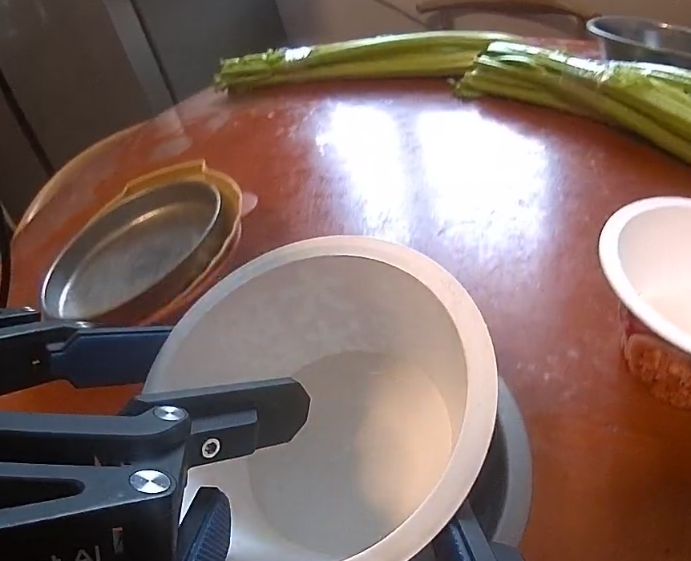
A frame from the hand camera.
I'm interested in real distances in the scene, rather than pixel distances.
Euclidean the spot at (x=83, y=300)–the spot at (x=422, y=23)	130.5 centimetres
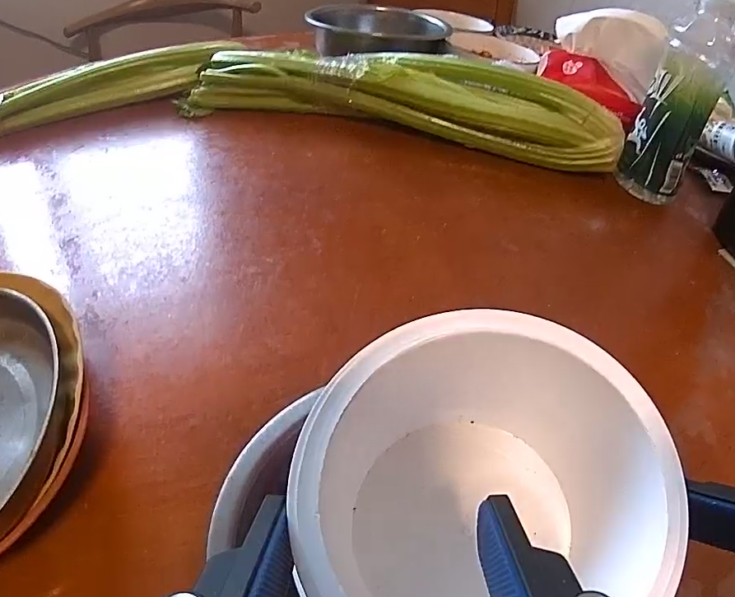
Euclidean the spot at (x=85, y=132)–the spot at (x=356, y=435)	43.9 centimetres
